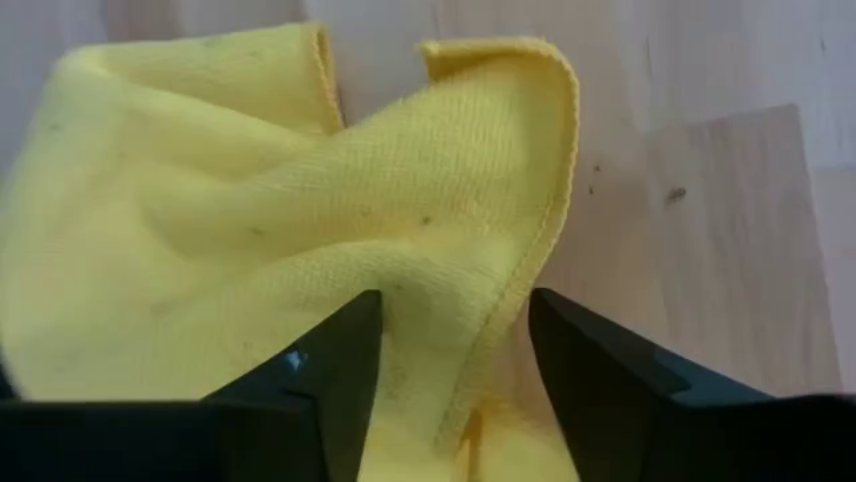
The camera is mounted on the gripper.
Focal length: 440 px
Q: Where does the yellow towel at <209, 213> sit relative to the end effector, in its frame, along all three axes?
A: Left by 7.0 cm, up by 2.0 cm, forward by 1.9 cm.
